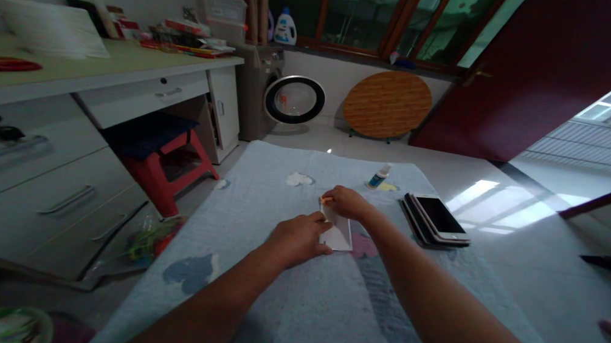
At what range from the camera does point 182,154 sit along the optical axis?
4.123ft

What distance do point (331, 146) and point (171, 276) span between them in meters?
1.859

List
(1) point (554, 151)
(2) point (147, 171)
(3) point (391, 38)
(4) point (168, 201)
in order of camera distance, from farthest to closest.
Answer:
(1) point (554, 151) > (3) point (391, 38) > (4) point (168, 201) > (2) point (147, 171)

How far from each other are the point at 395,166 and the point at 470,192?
9.576 feet

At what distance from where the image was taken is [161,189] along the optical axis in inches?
33.14

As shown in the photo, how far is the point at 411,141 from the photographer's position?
211.2cm

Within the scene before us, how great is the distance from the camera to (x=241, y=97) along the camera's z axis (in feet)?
3.963

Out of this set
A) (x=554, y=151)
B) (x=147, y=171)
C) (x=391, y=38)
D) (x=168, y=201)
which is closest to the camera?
(x=147, y=171)

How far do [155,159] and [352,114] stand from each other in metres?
1.656

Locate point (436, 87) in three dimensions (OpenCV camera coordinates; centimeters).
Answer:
(117.7, -100.2, 153.7)

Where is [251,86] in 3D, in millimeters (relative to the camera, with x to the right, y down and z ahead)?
(-337, -719, 1150)

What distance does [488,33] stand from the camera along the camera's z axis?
3.932ft

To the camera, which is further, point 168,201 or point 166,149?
point 168,201

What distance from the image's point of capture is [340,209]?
0.368 metres

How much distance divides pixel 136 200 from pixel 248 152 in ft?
1.495

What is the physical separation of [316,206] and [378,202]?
0.177 metres

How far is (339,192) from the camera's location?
15.64 inches

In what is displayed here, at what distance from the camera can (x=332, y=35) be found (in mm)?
2095

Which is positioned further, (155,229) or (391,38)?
(391,38)

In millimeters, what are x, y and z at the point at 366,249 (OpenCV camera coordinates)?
(120, 199, 383)

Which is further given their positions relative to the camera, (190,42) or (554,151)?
(554,151)

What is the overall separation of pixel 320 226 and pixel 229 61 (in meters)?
1.103

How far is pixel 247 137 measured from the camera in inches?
59.25
